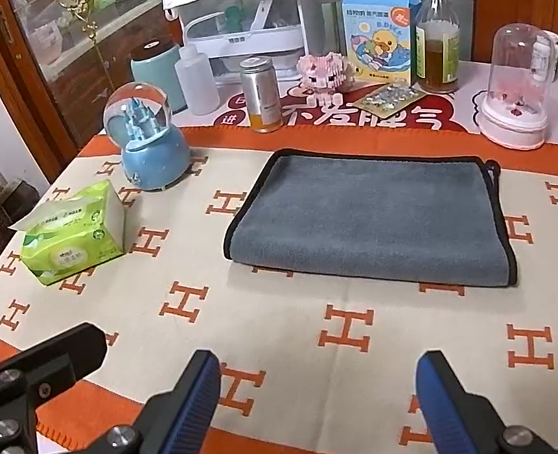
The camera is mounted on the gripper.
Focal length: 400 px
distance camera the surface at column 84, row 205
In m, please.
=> 0.46
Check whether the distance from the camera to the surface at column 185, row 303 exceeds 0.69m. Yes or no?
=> No
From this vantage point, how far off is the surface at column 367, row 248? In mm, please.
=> 382
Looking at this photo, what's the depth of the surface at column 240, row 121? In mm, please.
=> 652
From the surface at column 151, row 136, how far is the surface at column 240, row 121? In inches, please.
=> 7
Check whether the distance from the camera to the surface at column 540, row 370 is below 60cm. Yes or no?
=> Yes
